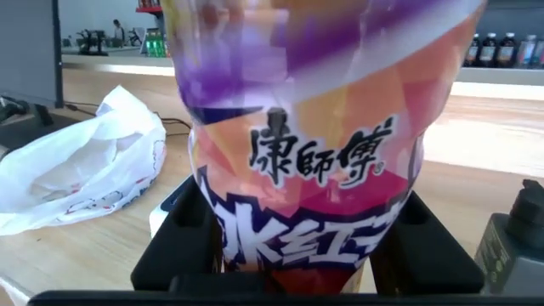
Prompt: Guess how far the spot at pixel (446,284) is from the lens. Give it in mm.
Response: 65

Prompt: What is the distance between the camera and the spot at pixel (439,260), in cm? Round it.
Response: 7

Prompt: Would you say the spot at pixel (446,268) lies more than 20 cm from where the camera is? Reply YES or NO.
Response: NO.

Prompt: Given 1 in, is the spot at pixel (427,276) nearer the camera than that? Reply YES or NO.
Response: NO.

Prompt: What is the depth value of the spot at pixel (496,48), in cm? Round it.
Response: 147

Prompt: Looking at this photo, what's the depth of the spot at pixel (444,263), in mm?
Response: 70

